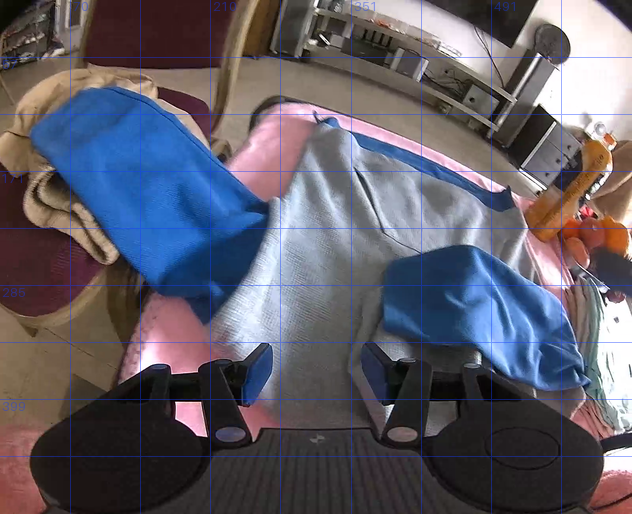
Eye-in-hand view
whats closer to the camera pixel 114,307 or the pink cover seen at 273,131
Pixel 114,307
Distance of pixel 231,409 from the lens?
7.1 centimeters
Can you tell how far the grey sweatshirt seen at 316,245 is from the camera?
29.1 centimeters
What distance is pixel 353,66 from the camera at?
179.8 centimeters
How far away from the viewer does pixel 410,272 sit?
28.5 centimeters
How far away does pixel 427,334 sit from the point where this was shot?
23.8 centimeters
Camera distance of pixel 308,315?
24.6 centimeters
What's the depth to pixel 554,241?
50.0 centimeters
